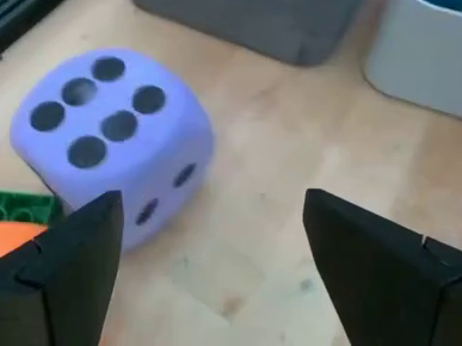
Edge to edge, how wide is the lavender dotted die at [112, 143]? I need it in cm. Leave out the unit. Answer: 10.2
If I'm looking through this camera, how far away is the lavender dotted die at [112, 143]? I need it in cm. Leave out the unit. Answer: 17.6
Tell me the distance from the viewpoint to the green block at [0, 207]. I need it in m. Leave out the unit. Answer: 0.212
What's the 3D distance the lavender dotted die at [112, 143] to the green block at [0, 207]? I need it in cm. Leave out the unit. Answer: 8.5
